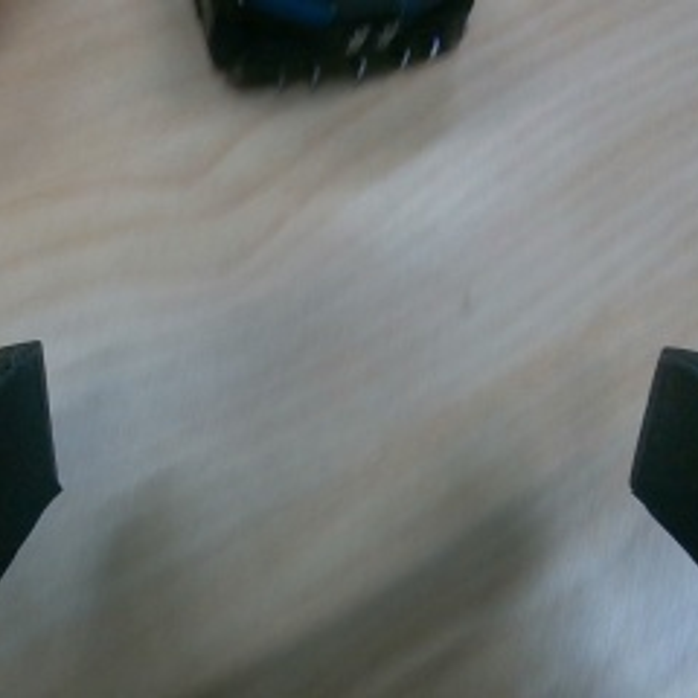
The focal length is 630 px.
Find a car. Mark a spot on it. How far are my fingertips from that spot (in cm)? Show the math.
Where the fingertips would meet: pixel (338, 391), depth ≈ 11.4 cm
Car: pixel (283, 42), depth ≈ 14.7 cm
Ahead = object depth - fingertip depth = 14.7 - 11.4 = 3.3 cm
Right of the fingertips ≈ -1.0 cm
Down from the fingertips ≈ -7.9 cm
Straight-line distance = √(ahead² + right² + down²) = √(3.3² + (-1.0)² + (-7.9)²) = 8.6 cm
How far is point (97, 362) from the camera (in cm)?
12.7
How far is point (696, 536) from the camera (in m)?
0.080
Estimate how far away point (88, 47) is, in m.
0.163
